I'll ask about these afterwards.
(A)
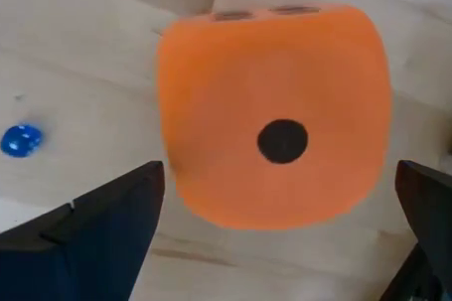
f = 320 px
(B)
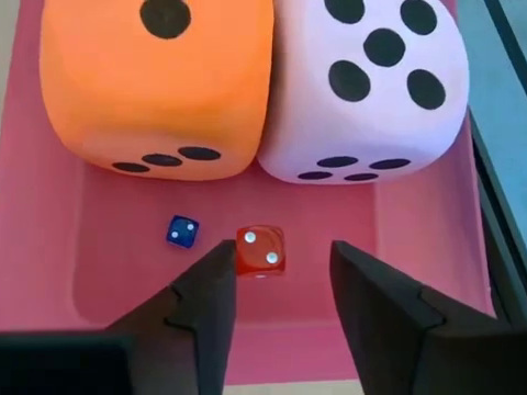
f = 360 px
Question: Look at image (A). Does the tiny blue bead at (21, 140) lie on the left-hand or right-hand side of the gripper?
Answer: Left

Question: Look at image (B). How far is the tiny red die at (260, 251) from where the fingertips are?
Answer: About 0.4 inches

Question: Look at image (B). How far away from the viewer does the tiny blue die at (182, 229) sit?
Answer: About 7.0 inches

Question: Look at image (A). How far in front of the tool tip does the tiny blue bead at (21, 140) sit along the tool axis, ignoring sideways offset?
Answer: About 2.6 inches

